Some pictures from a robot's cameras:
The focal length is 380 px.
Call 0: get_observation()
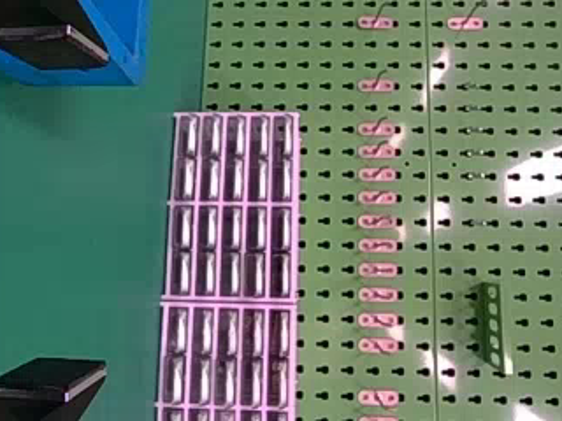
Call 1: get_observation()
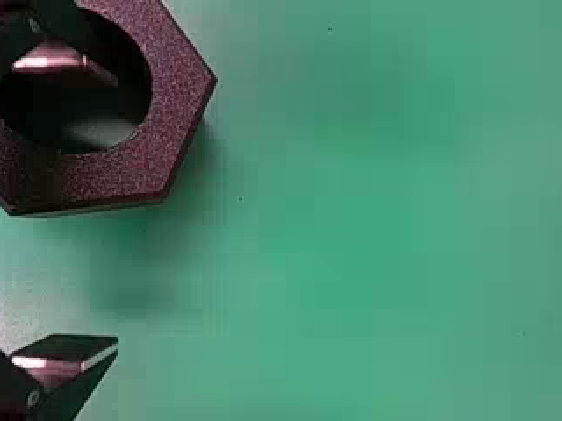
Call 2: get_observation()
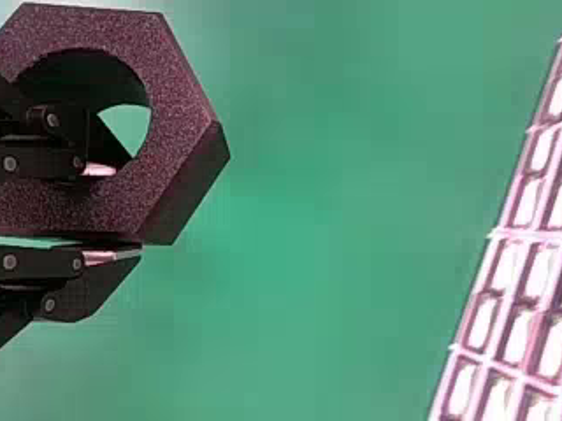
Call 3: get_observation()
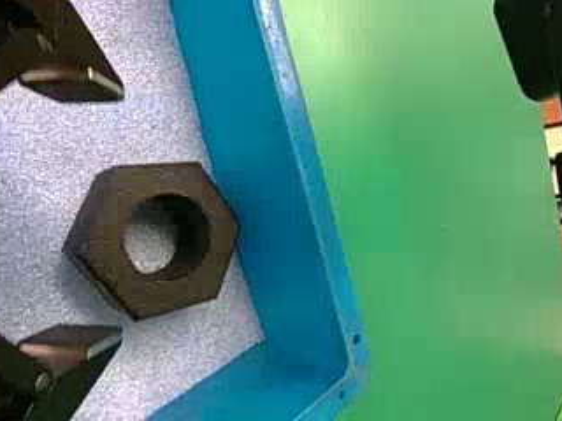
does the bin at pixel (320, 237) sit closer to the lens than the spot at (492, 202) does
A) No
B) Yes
B) Yes
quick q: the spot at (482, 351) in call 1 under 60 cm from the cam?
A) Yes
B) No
A) Yes
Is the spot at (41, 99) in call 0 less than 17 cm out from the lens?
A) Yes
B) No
B) No
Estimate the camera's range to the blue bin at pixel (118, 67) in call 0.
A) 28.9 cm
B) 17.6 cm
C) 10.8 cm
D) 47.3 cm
A) 28.9 cm
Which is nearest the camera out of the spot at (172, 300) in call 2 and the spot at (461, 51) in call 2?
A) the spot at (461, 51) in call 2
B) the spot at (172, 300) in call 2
B) the spot at (172, 300) in call 2
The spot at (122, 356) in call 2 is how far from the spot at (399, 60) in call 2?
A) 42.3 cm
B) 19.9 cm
A) 42.3 cm
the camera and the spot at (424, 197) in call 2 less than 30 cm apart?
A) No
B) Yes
A) No
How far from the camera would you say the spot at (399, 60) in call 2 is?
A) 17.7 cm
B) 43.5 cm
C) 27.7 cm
B) 43.5 cm
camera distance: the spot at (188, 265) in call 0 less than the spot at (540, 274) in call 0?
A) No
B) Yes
B) Yes
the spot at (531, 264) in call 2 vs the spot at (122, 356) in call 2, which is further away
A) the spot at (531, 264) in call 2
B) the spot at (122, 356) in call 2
A) the spot at (531, 264) in call 2
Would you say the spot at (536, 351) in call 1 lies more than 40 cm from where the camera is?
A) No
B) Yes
A) No
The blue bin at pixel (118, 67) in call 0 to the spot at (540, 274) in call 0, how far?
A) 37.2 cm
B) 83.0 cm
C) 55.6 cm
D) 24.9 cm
B) 83.0 cm
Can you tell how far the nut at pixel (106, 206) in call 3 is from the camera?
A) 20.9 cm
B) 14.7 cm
A) 20.9 cm
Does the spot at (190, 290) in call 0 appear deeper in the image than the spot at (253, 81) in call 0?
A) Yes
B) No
B) No
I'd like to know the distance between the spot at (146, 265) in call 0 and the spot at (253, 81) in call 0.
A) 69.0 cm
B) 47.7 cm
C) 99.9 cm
B) 47.7 cm
